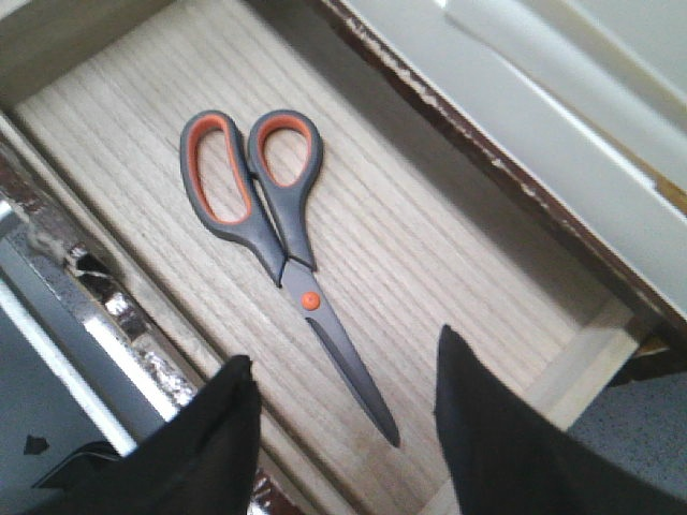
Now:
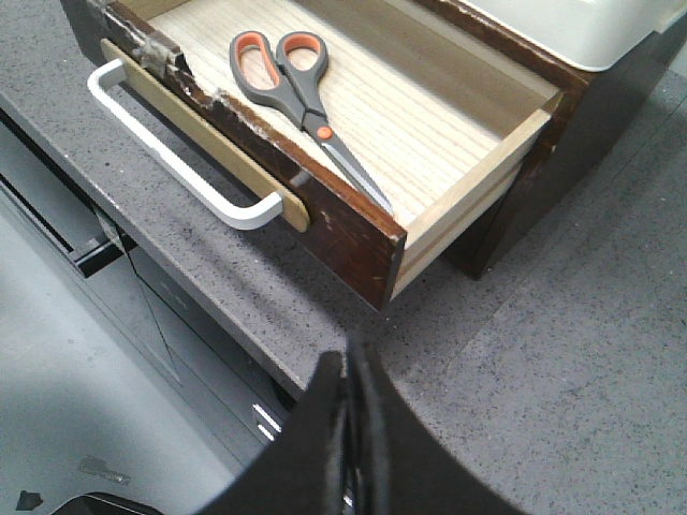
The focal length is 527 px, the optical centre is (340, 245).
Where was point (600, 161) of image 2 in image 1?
hidden
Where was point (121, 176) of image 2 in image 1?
hidden
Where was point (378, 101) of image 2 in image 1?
[388, 229]
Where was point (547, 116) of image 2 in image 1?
[635, 353]
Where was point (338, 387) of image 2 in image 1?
on the gripper
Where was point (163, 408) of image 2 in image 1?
hidden
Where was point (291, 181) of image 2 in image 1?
hidden
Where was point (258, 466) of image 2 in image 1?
on the gripper
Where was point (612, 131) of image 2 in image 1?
out of view
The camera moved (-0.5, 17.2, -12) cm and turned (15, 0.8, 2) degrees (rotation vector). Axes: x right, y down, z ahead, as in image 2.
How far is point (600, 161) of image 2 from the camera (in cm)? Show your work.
In image 1: hidden, so can't triangulate
Depth by eye ≈ 56.0 cm
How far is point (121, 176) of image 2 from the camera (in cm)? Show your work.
In image 1: hidden, so can't triangulate
Depth by eye ≈ 48.9 cm
